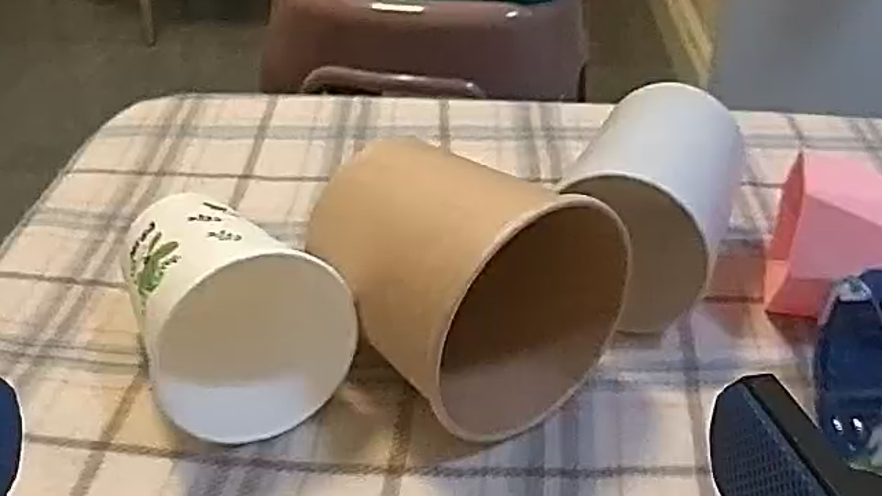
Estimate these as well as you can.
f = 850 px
When the brown cup at (x=474, y=230) is moved to the white cup at (x=245, y=323), does it go right or left in the photo?
Options: right | left
Answer:
left
Which is true of the white cup at (x=245, y=323) compared with the stool at (x=367, y=13): it is farther from the camera, or it is closer to the camera?
Options: closer | farther
Answer:
closer
Based on the photo, is the brown cup at (x=474, y=230) too wide to grip with fingers that open to 6.2 inches?
Options: No | Yes
Answer:
No
Against the stool at (x=367, y=13), is the brown cup at (x=474, y=230) nearer to or farther from the camera? Reply closer or farther.
Options: closer | farther
Answer:
closer
To head to the stool at (x=367, y=13), should the white cup at (x=245, y=323) move down or up in the image?
Options: down | up
Answer:
up
